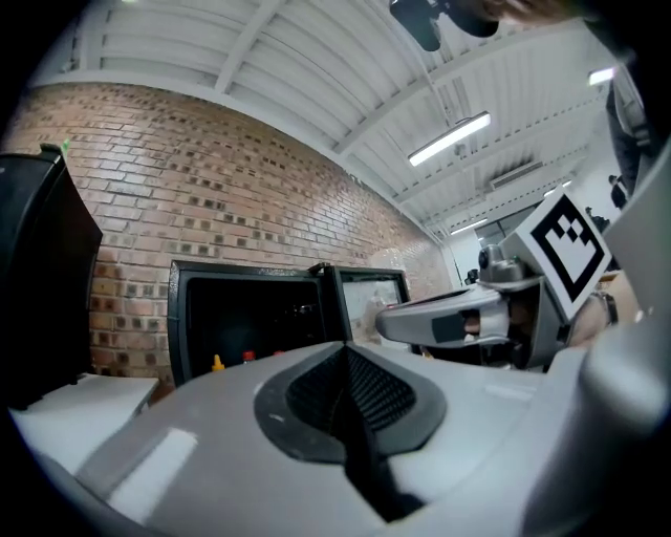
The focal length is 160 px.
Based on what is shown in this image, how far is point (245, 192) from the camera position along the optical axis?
2.504 ft

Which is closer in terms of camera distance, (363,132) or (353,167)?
(363,132)

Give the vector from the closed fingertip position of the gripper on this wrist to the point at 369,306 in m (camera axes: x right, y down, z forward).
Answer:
(0.092, 0.083, 0.398)

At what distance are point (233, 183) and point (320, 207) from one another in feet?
2.05

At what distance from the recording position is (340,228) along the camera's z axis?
4.142 ft

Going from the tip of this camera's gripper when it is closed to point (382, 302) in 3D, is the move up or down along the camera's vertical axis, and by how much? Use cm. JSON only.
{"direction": "down", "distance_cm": 8.1}

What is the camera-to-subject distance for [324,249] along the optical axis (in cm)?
106.4

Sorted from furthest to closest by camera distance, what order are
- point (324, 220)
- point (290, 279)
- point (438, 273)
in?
1. point (438, 273)
2. point (324, 220)
3. point (290, 279)

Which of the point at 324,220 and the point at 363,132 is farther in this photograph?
the point at 363,132

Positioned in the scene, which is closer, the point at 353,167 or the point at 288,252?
the point at 288,252

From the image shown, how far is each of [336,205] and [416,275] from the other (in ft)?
5.32

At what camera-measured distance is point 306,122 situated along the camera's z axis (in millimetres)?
1421

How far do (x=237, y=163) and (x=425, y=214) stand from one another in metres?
4.10

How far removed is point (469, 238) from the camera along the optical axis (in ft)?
11.48

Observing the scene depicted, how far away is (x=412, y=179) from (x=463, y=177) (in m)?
1.18

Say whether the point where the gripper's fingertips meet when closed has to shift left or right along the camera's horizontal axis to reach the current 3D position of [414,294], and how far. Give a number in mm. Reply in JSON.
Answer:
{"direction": "right", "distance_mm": 982}

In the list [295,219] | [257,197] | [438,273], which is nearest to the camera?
[257,197]

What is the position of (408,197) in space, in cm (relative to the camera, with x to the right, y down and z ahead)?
(134.2, -131.7, 280.7)

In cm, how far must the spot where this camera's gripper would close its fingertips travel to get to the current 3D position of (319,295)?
33.7

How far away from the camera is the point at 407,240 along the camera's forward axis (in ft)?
7.95

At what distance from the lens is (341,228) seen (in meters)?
1.27

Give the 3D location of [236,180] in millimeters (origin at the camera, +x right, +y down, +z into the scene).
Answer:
(-575, -474, 737)

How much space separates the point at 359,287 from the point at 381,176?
2589mm

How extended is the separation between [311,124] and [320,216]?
1323 mm

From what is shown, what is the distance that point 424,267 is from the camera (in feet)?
8.63

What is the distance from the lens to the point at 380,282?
57.5cm

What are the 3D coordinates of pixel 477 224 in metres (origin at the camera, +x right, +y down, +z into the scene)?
(3.652, -1.069, 3.347)
